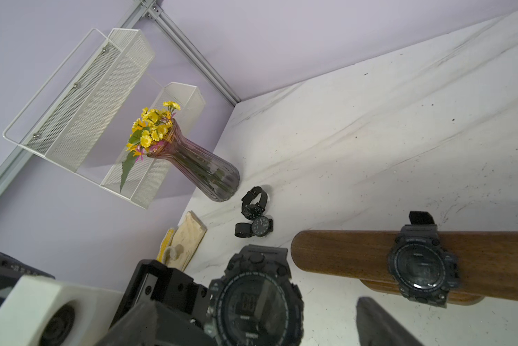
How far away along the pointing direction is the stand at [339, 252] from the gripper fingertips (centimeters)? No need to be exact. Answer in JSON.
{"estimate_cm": 14}
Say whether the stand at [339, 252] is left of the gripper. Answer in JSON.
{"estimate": false}
